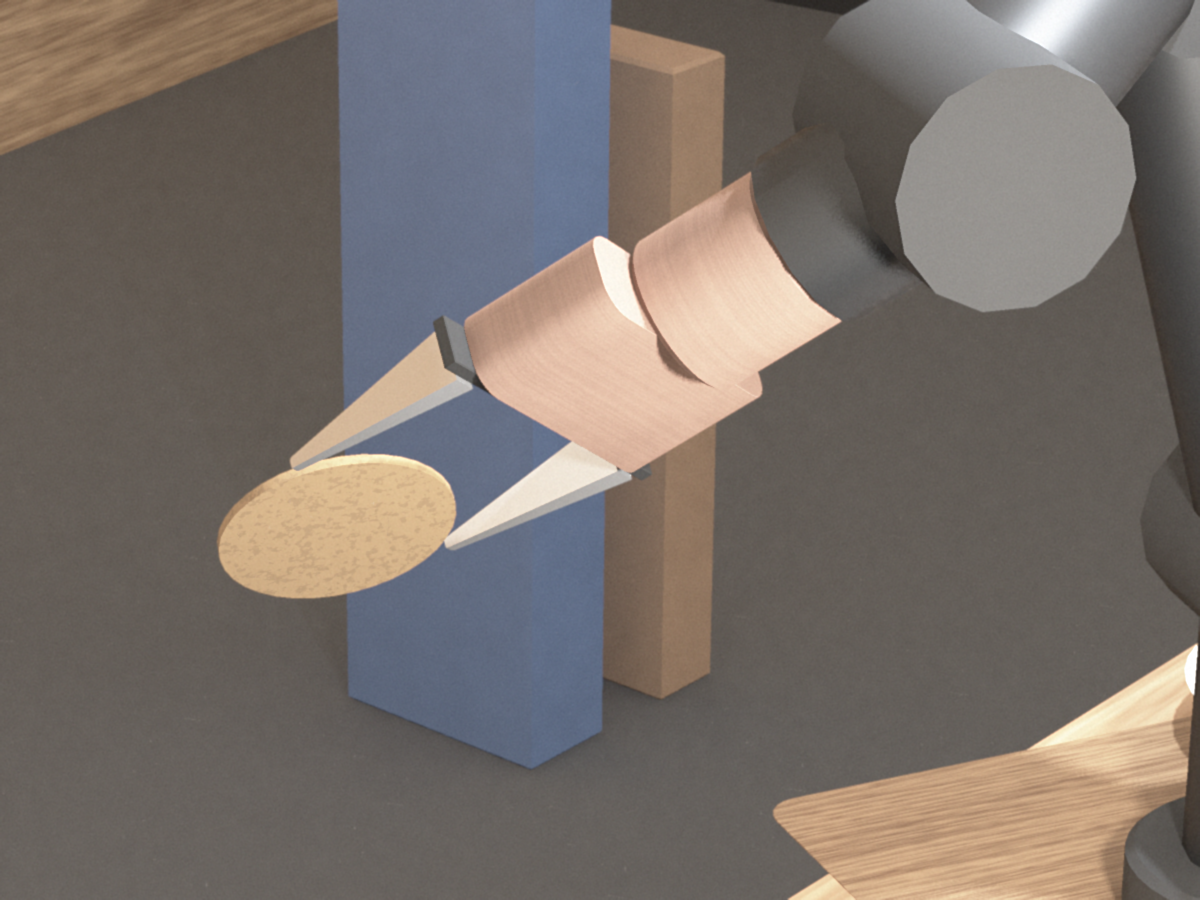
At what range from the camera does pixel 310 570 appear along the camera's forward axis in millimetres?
1602

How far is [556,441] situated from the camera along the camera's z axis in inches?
132.68

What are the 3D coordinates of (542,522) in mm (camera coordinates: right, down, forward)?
(-49, 62, 3385)

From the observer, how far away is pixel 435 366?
4.928ft

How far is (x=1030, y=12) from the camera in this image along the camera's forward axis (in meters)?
1.469

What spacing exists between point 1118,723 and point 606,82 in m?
1.409

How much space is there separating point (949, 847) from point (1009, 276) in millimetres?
495

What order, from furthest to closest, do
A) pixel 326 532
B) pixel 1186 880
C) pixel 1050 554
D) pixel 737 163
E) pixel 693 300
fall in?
1. pixel 737 163
2. pixel 1050 554
3. pixel 1186 880
4. pixel 326 532
5. pixel 693 300

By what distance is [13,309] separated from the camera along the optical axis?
176.93 inches

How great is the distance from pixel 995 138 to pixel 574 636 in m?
2.080

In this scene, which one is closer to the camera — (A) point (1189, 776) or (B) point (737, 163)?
(A) point (1189, 776)

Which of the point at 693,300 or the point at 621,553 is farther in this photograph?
the point at 621,553

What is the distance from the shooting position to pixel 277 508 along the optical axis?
1558 mm

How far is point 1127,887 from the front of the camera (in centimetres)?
178.8

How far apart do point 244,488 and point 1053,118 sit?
8.782ft

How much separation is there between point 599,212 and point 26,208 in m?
1.635

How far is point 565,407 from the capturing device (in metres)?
1.515

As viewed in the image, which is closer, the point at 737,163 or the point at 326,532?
the point at 326,532

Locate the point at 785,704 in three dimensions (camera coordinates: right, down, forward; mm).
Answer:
(169, 232, 3597)

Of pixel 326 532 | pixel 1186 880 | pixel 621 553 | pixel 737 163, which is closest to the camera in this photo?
pixel 326 532

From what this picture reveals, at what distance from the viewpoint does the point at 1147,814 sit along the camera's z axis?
182.2 centimetres

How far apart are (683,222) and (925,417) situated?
275.5 cm

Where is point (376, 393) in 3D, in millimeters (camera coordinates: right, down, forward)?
(-86, -22, 1518)
